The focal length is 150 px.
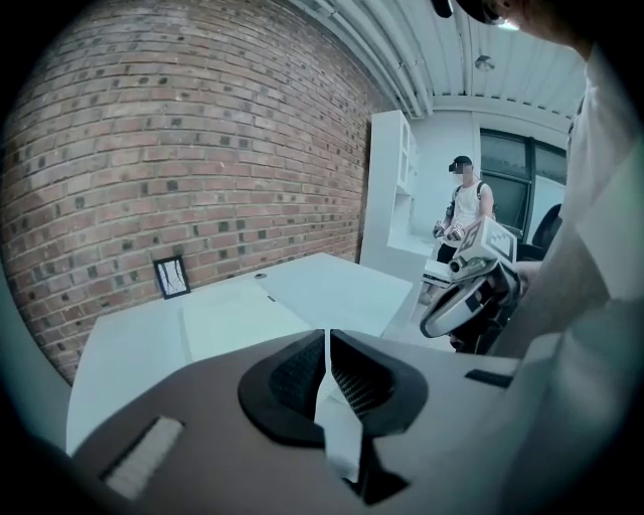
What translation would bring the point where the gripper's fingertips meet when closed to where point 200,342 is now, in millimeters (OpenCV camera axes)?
(-256, 122, 119)

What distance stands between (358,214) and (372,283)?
2.817ft

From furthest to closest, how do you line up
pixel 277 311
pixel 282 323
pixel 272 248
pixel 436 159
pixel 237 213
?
pixel 436 159, pixel 272 248, pixel 237 213, pixel 277 311, pixel 282 323

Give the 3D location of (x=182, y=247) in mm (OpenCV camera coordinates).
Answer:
(-539, -27, 453)

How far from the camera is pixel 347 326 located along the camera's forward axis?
1.344ft

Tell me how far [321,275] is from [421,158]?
2.201 m

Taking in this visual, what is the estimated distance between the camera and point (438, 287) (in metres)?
1.502

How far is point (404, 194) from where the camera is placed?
4.967ft

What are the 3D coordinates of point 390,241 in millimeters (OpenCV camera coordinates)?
(609, -121, 1326)

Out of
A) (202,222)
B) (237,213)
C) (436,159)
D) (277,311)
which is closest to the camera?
(277,311)

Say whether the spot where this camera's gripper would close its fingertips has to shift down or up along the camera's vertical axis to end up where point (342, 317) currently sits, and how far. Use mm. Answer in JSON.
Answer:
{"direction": "down", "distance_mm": 138}

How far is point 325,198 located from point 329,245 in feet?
1.142

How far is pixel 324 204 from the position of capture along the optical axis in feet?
3.224

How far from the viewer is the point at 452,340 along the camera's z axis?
0.550 feet

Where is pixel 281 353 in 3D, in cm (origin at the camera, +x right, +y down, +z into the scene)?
(-2.4, 5.4, 7.3)

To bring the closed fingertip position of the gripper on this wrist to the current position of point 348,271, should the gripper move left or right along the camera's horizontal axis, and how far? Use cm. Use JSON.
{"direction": "right", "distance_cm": 11.6}

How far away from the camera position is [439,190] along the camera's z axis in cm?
165.1

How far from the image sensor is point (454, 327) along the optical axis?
0.139 meters

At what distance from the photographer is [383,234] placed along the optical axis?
1239mm

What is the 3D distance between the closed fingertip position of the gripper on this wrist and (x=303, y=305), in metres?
0.408

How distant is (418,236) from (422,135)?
4.866ft

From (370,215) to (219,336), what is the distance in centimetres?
130.1

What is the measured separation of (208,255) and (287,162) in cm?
58.0

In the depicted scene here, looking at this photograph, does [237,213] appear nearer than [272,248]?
Yes

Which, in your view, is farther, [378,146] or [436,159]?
[436,159]

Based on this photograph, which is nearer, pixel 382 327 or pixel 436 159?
pixel 382 327

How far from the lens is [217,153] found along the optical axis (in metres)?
0.454
